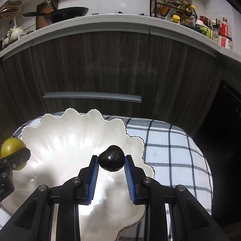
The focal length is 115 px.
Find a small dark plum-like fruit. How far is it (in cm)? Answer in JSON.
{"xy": [111, 160], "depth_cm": 11.2}
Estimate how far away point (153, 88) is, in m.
0.496
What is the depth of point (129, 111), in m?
0.612
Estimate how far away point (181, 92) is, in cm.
47.4
